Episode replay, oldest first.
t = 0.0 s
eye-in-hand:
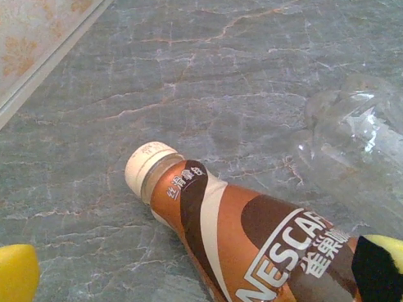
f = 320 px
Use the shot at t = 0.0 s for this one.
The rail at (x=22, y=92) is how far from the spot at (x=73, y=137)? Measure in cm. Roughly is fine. 9 centimeters
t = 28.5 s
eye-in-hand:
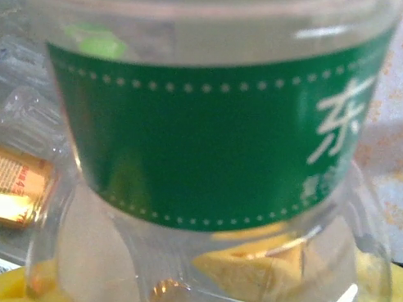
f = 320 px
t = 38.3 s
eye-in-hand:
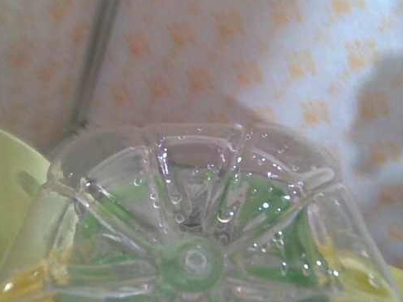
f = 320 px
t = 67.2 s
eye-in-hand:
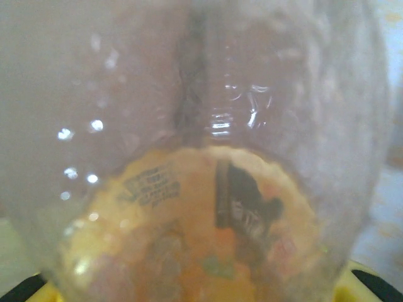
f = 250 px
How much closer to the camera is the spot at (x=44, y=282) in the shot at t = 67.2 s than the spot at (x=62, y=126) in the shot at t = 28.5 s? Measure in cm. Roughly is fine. 25 centimeters
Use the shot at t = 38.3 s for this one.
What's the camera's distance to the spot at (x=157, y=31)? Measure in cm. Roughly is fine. 60 centimeters
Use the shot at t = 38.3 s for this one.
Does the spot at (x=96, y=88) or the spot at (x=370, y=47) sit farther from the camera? The spot at (x=96, y=88)
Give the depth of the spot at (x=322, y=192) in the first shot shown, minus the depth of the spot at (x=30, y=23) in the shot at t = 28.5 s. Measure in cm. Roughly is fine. -21 centimeters
